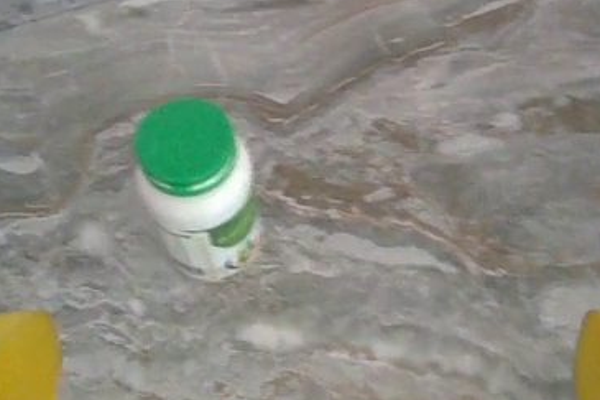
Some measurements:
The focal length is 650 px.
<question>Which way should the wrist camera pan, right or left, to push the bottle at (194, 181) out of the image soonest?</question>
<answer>right</answer>
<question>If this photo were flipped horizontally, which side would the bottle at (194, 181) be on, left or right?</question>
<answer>right</answer>
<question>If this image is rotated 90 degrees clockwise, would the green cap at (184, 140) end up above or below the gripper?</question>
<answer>above</answer>
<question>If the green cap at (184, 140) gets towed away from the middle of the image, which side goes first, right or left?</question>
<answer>left</answer>
